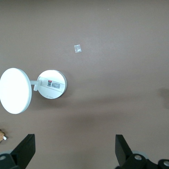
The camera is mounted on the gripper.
Q1. Looking at the wrist camera feed, what's the up/down separation between the small tape scrap @ 78,49 and the gripper's pointing line? Use m. Format: JSON Use signs: + is up.
A1. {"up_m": 0.176}

Q2. Project the fingertip-to-small tape scrap @ 78,49 vector onto the approach axis: how long is it? Use m. Format: JSON
A2. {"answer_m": 0.409}

